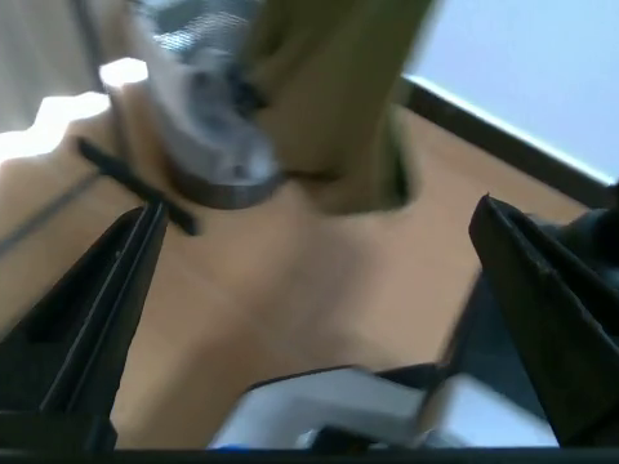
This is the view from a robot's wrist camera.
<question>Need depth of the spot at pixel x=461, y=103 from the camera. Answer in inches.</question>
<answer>In camera coordinates, the spot at pixel x=461, y=103 has a depth of 48.8 in.</answer>
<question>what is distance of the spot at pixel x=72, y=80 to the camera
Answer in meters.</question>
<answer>From where the picture was taken, the spot at pixel x=72, y=80 is about 1.006 m away.</answer>
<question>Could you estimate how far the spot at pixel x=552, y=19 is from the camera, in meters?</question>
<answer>Seen from the camera, the spot at pixel x=552, y=19 lies at a depth of 0.997 m.</answer>
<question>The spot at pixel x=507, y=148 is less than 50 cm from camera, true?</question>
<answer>No</answer>
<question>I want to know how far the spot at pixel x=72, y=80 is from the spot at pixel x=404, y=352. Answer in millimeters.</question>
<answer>In the real scene, the spot at pixel x=72, y=80 and the spot at pixel x=404, y=352 are separated by 1010 mm, point to point.</answer>
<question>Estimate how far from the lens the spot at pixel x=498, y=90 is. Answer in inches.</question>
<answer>Looking through the camera, the spot at pixel x=498, y=90 is about 46.4 in away.</answer>
